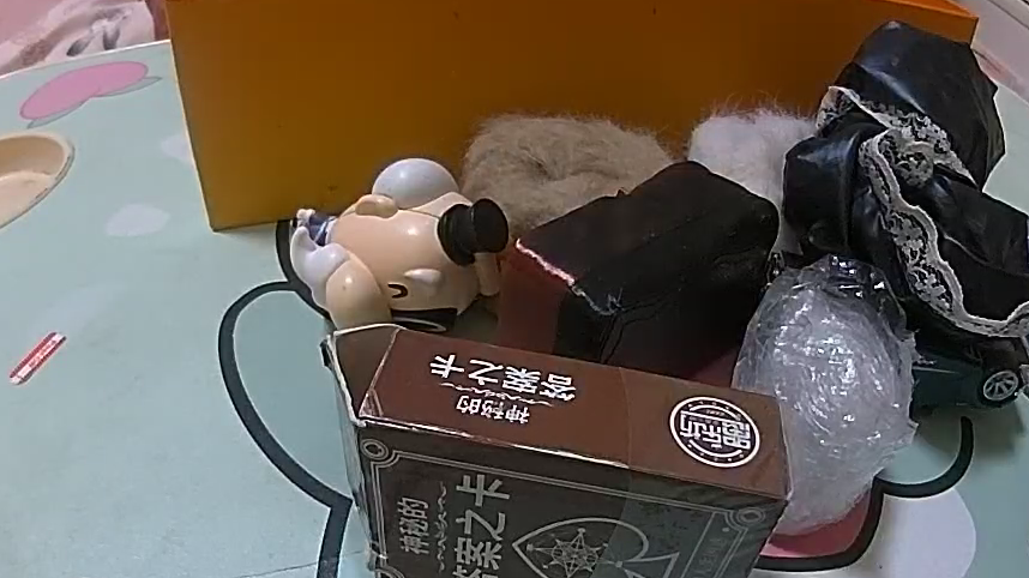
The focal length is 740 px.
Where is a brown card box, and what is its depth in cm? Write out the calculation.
Position in the image: (559, 499)
Edges: (356, 455), (774, 528)
Apparent span = sqrt((774 - 356)^2 + (528 - 455)^2) = 424 px
Actual span ≈ 5.6 cm
Depth = focal length * actual span / apparent span = 740 * 5.6 / 424 = 9.8 cm
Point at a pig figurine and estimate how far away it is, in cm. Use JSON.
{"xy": [393, 257], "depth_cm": 14.2}
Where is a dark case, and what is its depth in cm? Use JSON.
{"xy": [644, 270], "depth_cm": 11.8}
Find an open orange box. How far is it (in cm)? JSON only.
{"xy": [546, 66], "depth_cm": 16.7}
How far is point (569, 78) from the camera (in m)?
0.17
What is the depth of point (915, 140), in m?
0.12
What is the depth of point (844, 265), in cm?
12.1
